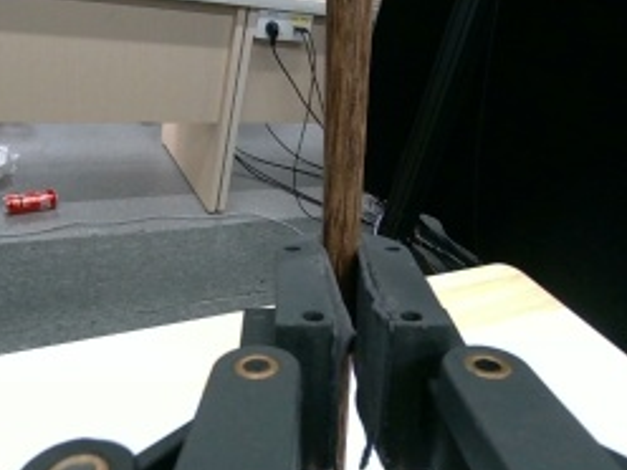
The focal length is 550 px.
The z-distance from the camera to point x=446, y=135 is 153.2cm.
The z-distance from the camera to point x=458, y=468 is 7.2cm.
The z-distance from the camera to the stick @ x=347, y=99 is 9.5cm.
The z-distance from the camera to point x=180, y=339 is 44.3cm.
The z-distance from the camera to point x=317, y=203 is 208.7cm.
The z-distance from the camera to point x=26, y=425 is 34.8cm.
